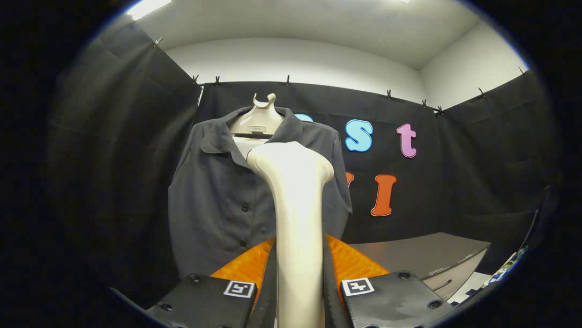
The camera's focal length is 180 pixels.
Depth of the garment steamer located at (296, 222) from the viewer? 119 mm
How far is the surface at (259, 58) located from the garment steamer located at (296, 222)? 2307 mm
Which is farther from the spot the photo was taken from, the surface at (349, 63) or the shirt located at (221, 200)? the surface at (349, 63)
What's the distance to the surface at (300, 141) from the camera position? 431 mm
Hey, which is nearer the camera, the surface at (259, 58) or the surface at (367, 164)? the surface at (367, 164)
